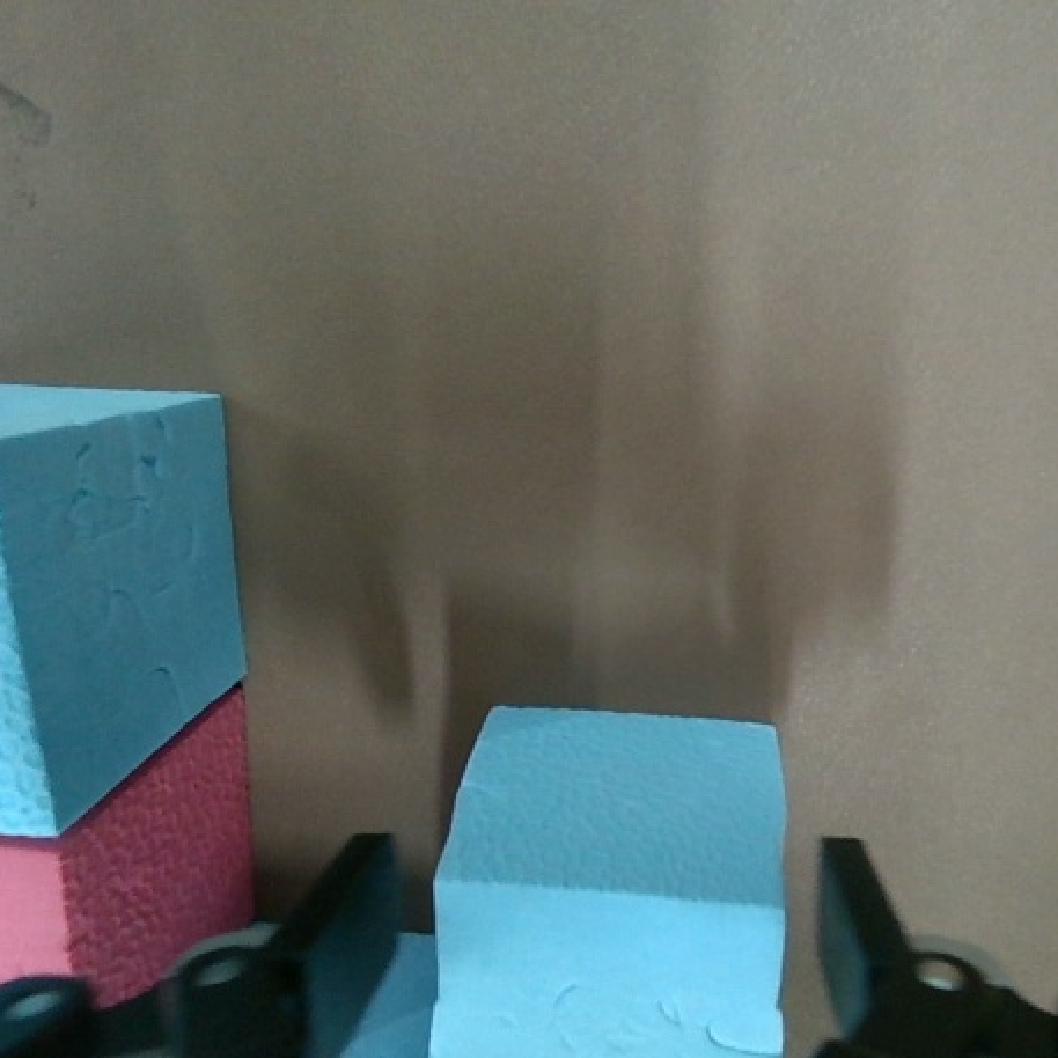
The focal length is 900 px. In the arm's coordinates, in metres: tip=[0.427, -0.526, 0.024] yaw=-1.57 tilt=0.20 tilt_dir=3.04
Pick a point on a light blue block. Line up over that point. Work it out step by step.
Light blue block: at (612, 915)
Where the gripper would land: (606, 904)
Offset right in the image ~ 0.004 m
Offset up in the image ~ 0.019 m
Image right, in the arm's axes = (cos(yaw), sin(yaw)) = (cos(-1.57), sin(-1.57)) = (0.001, -1.000)
Image up, in the arm's axes = (-sin(yaw), cos(yaw)) = (1.000, 0.001)
Move = offset right * image right + offset up * image up = 0.004 * (0.001, -1.000) + 0.019 * (1.000, 0.001) = (0.019, -0.004) m
Target = tip + move = (0.427, -0.526) + (0.019, -0.004) = (0.446, -0.530) m
Length of the move = sqrt(0.019**2 + (-0.004)**2) = 0.019 m
Lined up to begin with (within 0.02 m)? 0.019 < 0.02, so yes
